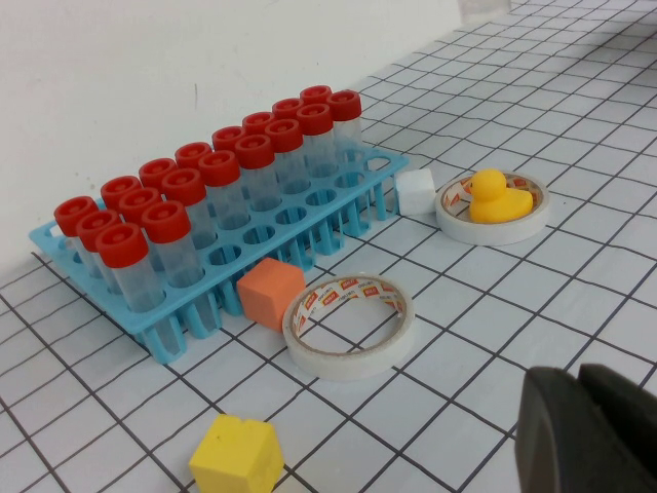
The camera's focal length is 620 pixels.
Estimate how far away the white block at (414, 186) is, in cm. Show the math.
True size ≈ 3.9 cm
Edges: (413, 171), (418, 214)
Size in the image = √((418 - 413)² + (214 - 171)²) = 43 px
Distance from the camera = focal length × true size / size in the image = 620 × 3.9 / 43 = 56.2 cm
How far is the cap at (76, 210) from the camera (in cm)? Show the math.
True size ≈ 3.1 cm
Edges: (60, 228), (90, 197)
Size in the image = √((90 - 60)² + (228 - 197)²) = 43 px
Distance from the camera = focal length × true size / size in the image = 620 × 3.1 / 43 = 44.7 cm
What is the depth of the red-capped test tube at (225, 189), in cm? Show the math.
True size ≈ 6.0 cm
Edges: (214, 152), (237, 227)
Size in the image = √((237 - 214)² + (227 - 152)²) = 78 px
Distance from the camera = focal length × true size / size in the image = 620 × 6.0 / 78 = 47.7 cm
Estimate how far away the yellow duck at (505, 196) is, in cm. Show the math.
True size ≈ 4.7 cm
Edges: (472, 196), (531, 196)
Size in the image = 531 - 472 = 59 px
Distance from the camera = focal length × true size / size in the image = 620 × 4.7 / 59 = 49.4 cm
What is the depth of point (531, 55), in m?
0.839
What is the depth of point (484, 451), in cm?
34.5
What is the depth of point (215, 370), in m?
0.433
